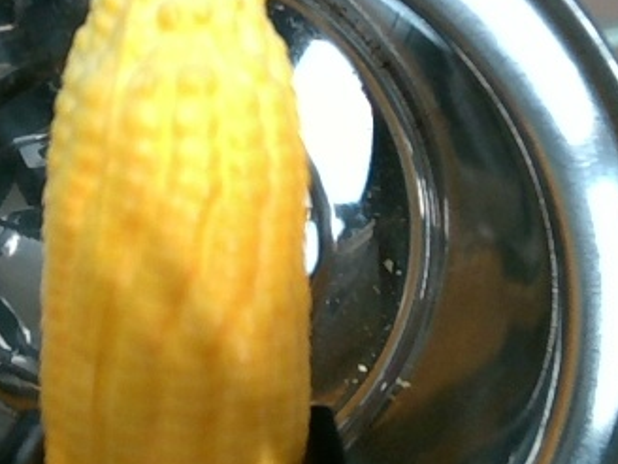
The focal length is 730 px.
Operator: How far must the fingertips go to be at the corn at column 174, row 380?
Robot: 4.9 cm
